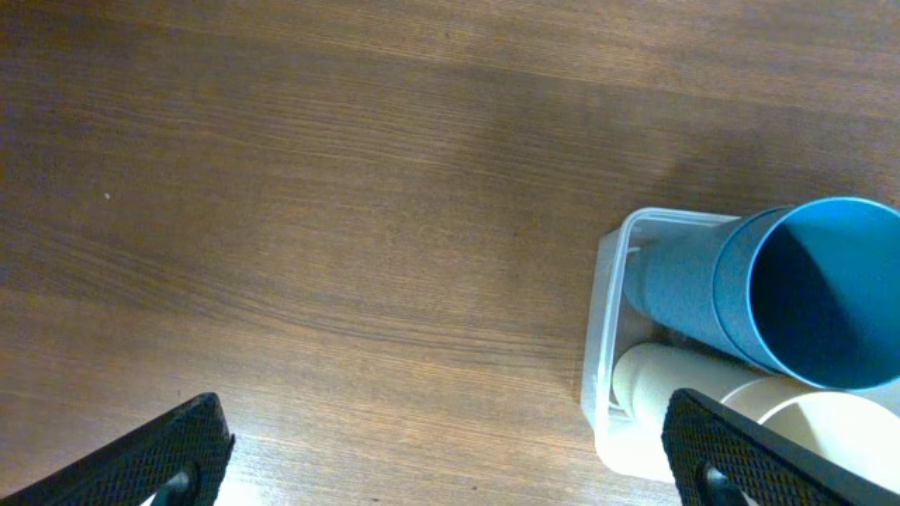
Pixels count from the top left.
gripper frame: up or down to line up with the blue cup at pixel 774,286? down
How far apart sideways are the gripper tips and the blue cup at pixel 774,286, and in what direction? right 21.3 centimeters
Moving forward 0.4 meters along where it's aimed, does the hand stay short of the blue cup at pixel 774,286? no
